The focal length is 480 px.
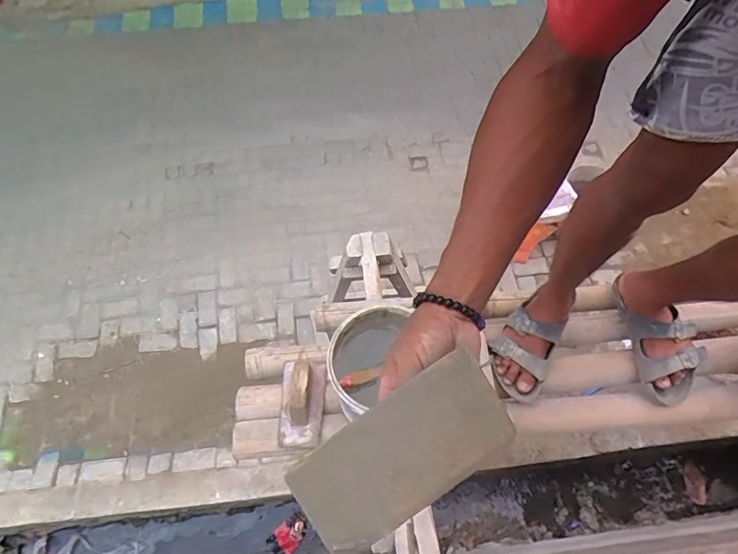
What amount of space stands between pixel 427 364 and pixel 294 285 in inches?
81.62

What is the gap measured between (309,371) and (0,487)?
6.029 feet

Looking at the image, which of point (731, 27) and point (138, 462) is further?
point (138, 462)

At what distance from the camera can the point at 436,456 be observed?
1.178ft

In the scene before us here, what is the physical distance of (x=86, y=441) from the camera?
2.044m

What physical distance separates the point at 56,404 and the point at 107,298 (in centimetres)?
51.1

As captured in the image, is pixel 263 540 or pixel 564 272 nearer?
pixel 564 272

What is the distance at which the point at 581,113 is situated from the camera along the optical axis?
0.398 meters

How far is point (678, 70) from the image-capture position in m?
0.473

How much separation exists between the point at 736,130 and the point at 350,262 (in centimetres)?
75.7

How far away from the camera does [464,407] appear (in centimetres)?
36.5

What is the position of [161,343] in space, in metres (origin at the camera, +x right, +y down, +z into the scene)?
(-0.977, 0.312, 2.243)

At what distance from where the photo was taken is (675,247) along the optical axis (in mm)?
2452

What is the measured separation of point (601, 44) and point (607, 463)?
2447 mm

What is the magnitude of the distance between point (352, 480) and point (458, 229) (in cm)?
22.1

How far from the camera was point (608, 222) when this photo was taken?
62.8 centimetres

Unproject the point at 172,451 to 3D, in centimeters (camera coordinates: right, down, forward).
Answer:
(-84.6, 74.9, 205.1)

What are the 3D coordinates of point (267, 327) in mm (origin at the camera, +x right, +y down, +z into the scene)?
(-492, 245, 2304)

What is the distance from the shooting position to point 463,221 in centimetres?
41.5

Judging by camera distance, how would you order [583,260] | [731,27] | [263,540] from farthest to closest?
[263,540] > [583,260] > [731,27]

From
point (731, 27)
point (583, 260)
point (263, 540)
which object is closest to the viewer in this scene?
point (731, 27)

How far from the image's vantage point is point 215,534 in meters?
2.155

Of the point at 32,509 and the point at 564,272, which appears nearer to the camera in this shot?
the point at 564,272
